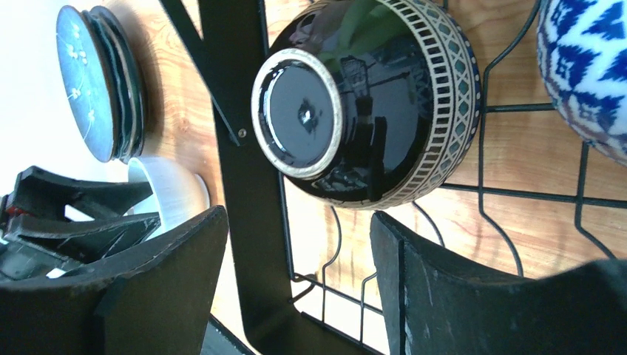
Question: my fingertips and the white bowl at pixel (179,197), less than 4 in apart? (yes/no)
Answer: No

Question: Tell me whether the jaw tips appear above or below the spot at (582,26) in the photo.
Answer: Below

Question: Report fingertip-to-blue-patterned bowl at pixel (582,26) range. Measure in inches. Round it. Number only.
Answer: 5

